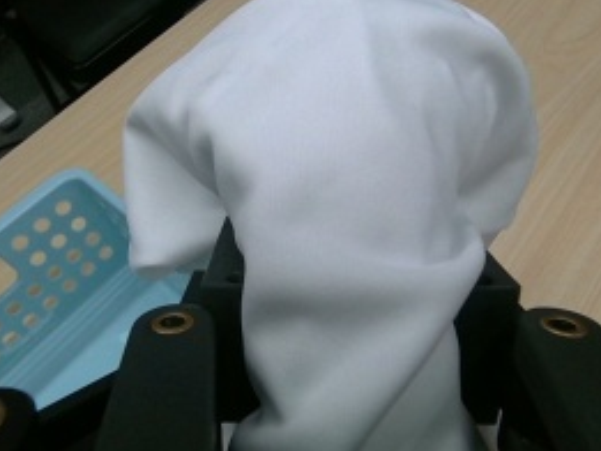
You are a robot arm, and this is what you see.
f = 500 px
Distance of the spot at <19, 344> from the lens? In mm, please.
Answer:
305
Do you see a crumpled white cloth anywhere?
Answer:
yes
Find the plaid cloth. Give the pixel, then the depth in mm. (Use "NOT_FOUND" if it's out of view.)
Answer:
NOT_FOUND
